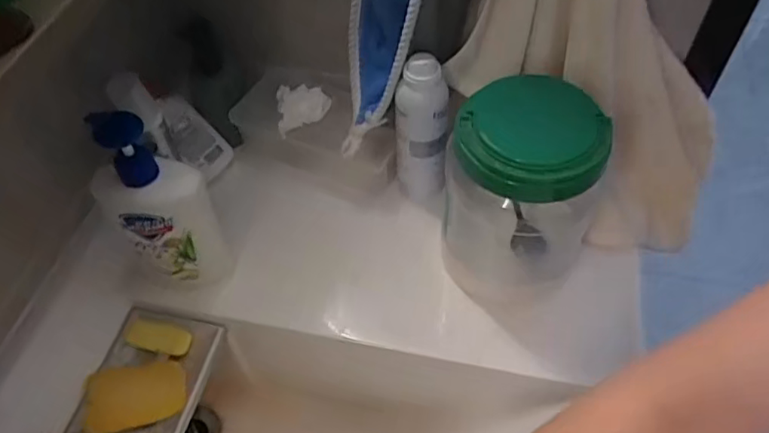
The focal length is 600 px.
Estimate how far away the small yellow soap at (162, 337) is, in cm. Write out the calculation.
Endpoints: (126, 329), (191, 343)
Actual size ~ 6.4 cm
Apparent size = sqrt((191 - 126)**2 + (343 - 329)**2) = 66 px
Distance from the camera = focal length * actual size / apparent size = 600 * 6.4 / 66 = 58.2 cm
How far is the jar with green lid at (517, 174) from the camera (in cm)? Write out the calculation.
Endpoints: (527, 74), (527, 299)
Actual size ~ 19.4 cm
Apparent size = 299 - 74 = 225 px
Distance from the camera = focal length * actual size / apparent size = 600 * 19.4 / 225 = 51.7 cm
